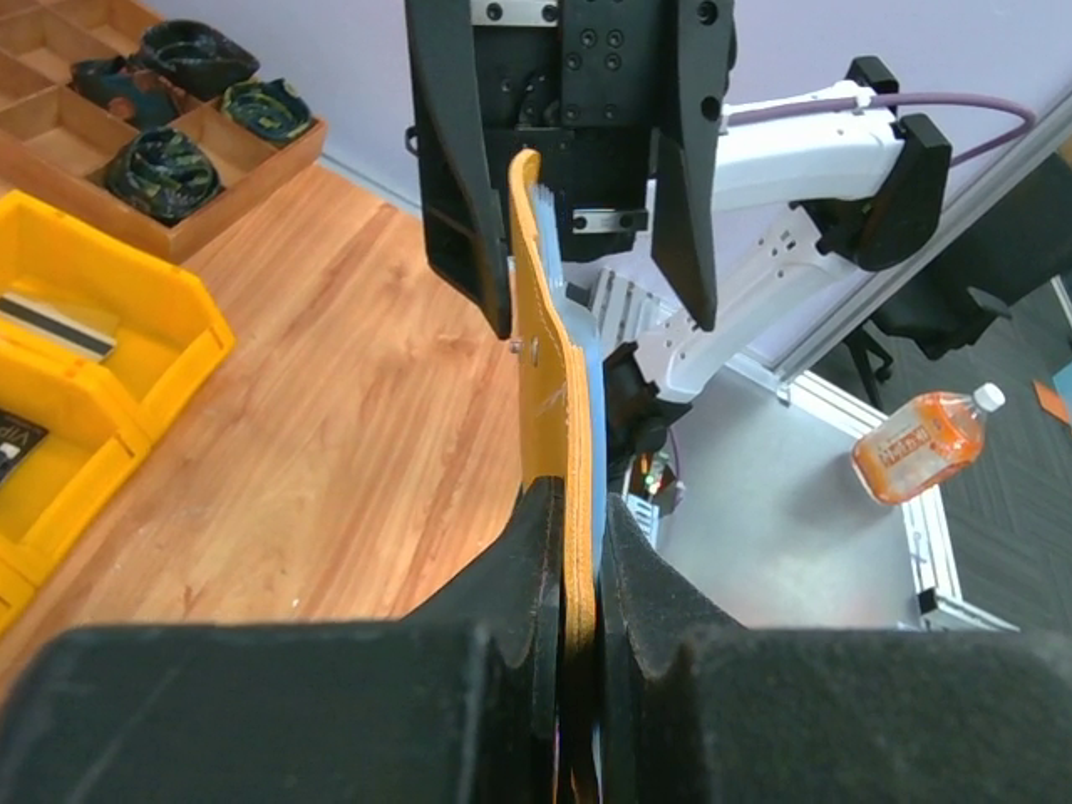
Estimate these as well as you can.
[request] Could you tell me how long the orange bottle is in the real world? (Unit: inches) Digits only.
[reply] 8.0
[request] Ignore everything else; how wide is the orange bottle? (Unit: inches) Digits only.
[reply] 4.0
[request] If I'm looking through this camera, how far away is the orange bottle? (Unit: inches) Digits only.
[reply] 35.4
